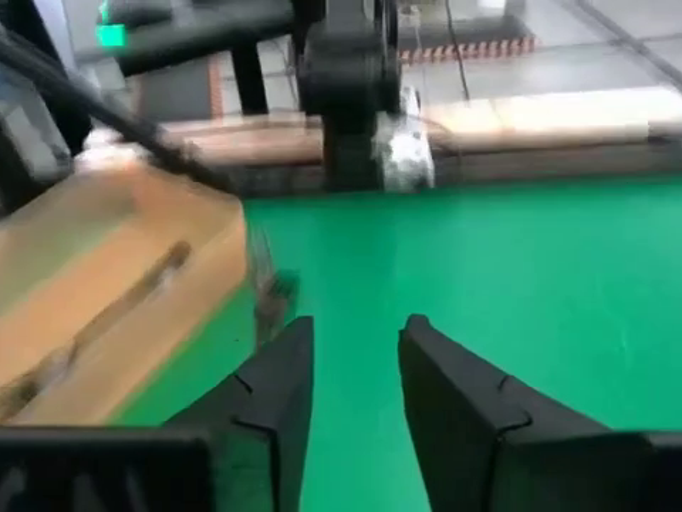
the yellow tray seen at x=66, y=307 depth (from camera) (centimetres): 39.4
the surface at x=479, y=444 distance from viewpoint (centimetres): 6.6
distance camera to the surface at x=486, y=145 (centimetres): 53.1
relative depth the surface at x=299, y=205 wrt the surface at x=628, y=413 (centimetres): 17.0
